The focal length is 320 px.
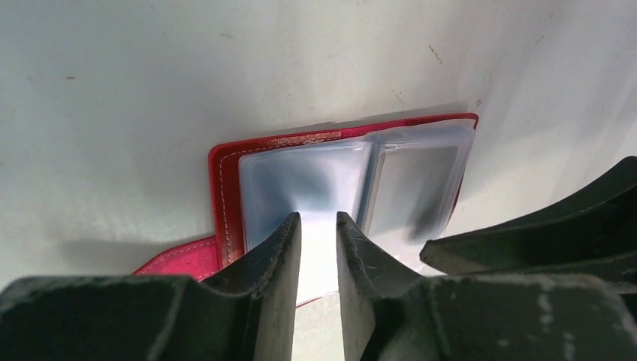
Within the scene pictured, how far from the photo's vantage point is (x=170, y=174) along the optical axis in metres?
0.12

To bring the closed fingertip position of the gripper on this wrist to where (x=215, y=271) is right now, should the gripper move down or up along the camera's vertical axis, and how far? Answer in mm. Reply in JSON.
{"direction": "down", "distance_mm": 22}

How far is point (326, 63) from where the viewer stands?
0.425ft

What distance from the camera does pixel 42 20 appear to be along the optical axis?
0.265 ft

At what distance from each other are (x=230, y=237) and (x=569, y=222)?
17.2 cm

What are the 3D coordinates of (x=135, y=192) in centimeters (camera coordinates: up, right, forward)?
(-0.4, -6.4, 11.2)

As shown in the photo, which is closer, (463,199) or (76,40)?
(76,40)

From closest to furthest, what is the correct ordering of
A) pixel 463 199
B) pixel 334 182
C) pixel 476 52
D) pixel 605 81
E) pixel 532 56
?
pixel 334 182
pixel 476 52
pixel 532 56
pixel 463 199
pixel 605 81

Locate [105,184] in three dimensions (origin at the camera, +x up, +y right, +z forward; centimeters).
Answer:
(-0.1, -7.1, 10.5)

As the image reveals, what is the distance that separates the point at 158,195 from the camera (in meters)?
0.12

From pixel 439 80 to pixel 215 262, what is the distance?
143 mm

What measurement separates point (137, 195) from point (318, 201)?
76 millimetres

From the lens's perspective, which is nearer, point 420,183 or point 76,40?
point 76,40

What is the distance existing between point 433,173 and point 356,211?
0.179ft

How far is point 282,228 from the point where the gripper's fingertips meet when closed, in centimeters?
3.1

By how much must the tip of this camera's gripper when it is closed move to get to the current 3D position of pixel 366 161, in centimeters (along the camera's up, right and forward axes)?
(2.8, 2.4, 1.0)

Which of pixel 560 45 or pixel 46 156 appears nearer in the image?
pixel 46 156

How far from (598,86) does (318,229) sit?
0.981 feet

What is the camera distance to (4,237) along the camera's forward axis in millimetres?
97

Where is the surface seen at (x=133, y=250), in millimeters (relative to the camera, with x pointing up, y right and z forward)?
(-26, -70, 121)

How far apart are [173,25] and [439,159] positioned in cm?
14.9

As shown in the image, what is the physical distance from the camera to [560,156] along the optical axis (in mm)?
311

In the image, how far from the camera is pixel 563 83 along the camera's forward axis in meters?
0.25

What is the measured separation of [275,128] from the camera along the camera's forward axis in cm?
13.1

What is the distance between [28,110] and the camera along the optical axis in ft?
0.28

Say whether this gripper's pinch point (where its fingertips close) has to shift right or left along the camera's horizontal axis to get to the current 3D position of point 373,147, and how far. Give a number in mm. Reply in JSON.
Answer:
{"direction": "right", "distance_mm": 28}

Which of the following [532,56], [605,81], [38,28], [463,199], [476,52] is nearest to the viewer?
[38,28]
